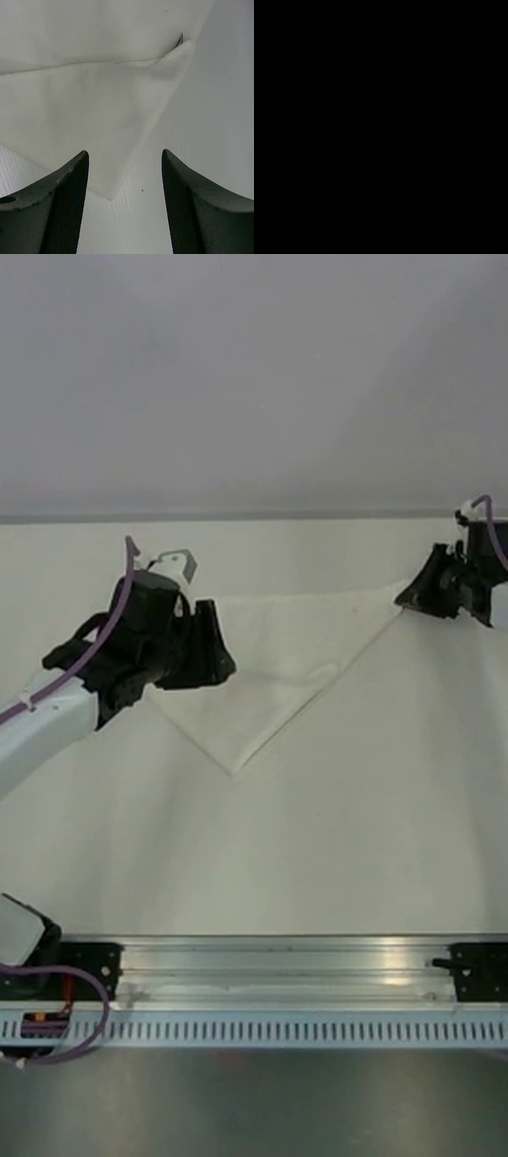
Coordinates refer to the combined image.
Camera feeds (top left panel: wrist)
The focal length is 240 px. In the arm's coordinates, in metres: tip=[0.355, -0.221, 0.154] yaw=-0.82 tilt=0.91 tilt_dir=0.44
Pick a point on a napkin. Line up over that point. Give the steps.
Napkin: at (80, 111)
Spot straight below the gripper: (80, 137)
Gap right in the picture ≈ 0.000 m
Gap up in the picture ≈ 0.030 m
Picture right, in the arm's axes = (cos(yaw), sin(yaw)) = (cos(-0.82), sin(-0.82)) = (0.682, -0.731)
Picture up, in the arm's axes = (-sin(yaw), cos(yaw)) = (0.731, 0.682)
Move = gap right * picture right + gap up * picture up = 0.000 * (0.682, -0.731) + 0.030 * (0.731, 0.682) = (0.022, 0.020) m
Target = tip + move = (0.355, -0.221) + (0.022, 0.020) = (0.377, -0.201) m
Length of the move = sqrt(0.022^2 + 0.020^2) = 0.030 m
Lined up before the move (within 0.02 m)? 0.030 >= 0.02, so no
